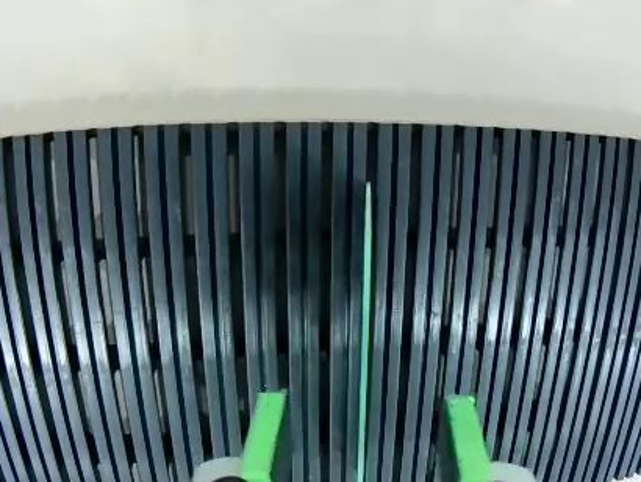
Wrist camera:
- How far from the camera would you say the BCB at [366, 335] is?
Options: 20.2 cm | 9.4 cm
- 20.2 cm
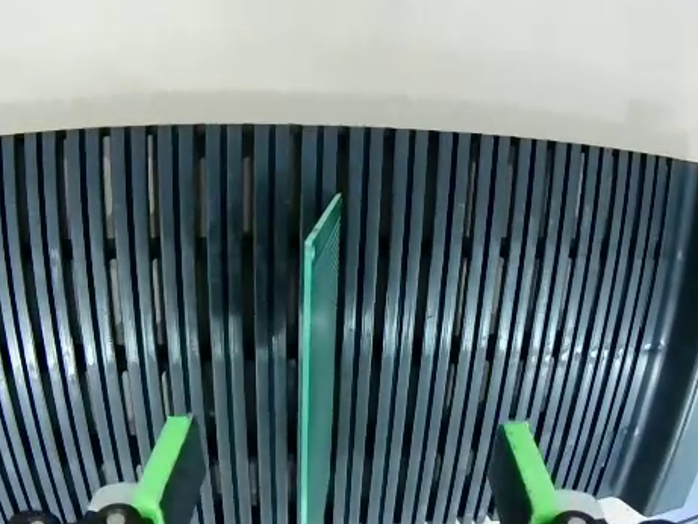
- How far from the camera would you say the slotted rack at [535, 327] is?
Options: 116.6 cm | 21.0 cm | 37.2 cm | 65.8 cm
- 21.0 cm
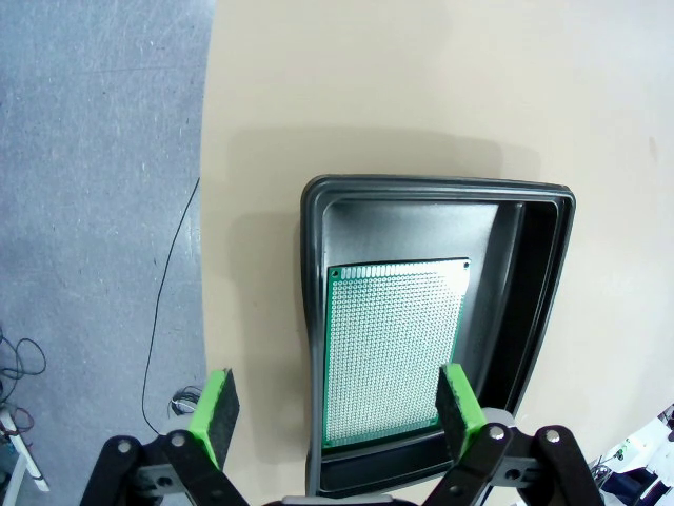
- How far from the camera would you say the BCB at [395, 349] is?
Options: 10.7 cm | 5.5 cm | 2.9 cm | 20.5 cm
- 20.5 cm
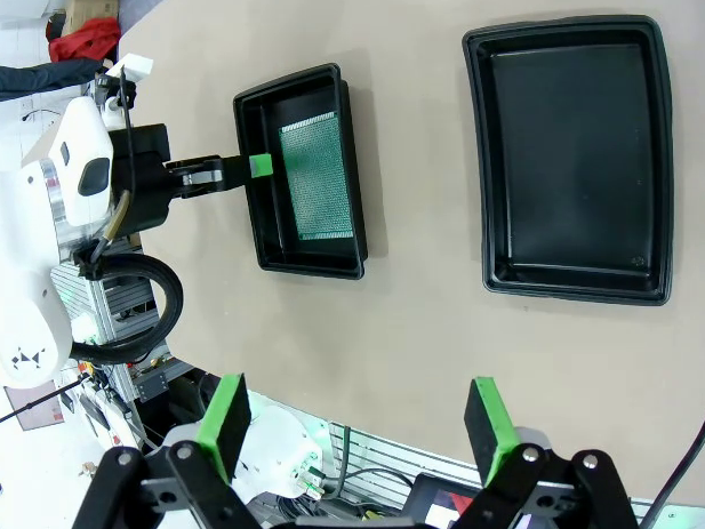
- How far from the camera would you say the pale-green BCB at [319, 175] is?
Options: 79.2 cm | 39.1 cm | 9.6 cm | 19.4 cm
- 39.1 cm
